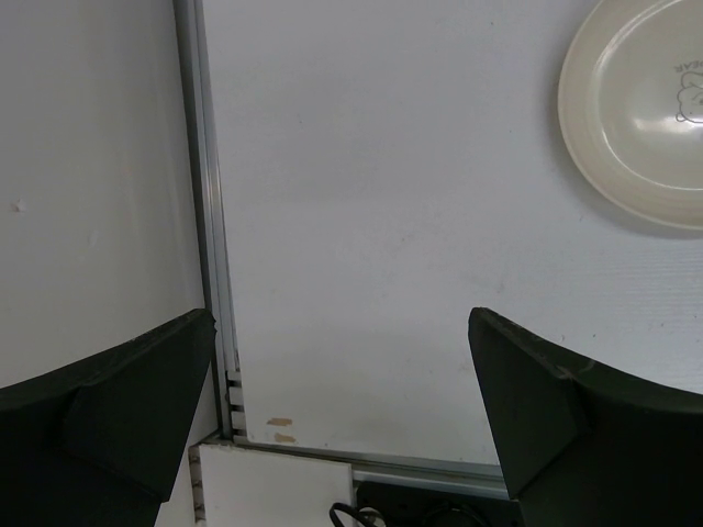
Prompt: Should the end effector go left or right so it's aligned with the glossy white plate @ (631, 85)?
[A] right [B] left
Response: [A] right

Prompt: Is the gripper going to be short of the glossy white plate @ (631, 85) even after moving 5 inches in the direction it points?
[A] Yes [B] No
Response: [A] Yes

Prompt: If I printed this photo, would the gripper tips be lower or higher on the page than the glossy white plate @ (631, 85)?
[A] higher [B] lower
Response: [B] lower

